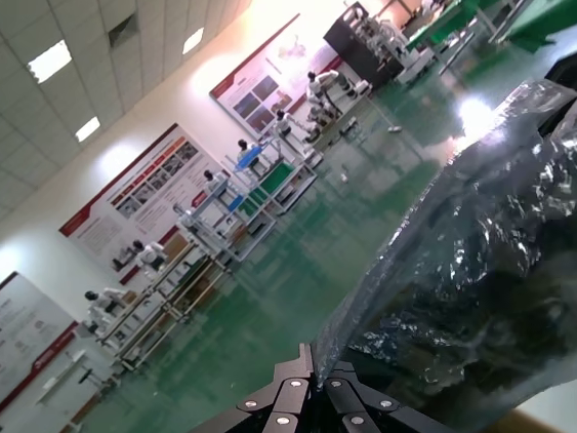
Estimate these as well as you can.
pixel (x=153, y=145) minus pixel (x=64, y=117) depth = 1.26 metres
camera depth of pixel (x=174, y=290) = 6.98 metres
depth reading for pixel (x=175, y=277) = 7.11 metres
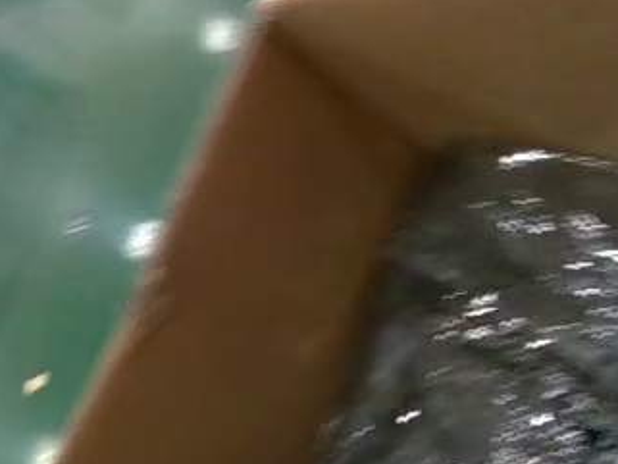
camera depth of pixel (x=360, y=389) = 0.31 metres
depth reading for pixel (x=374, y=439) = 0.30 metres
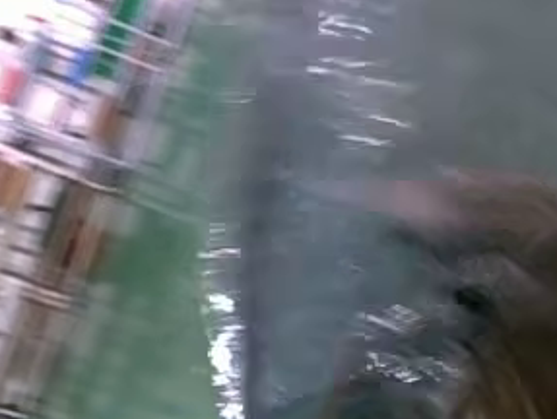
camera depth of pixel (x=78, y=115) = 7.00 metres
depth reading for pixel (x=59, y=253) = 7.04 metres
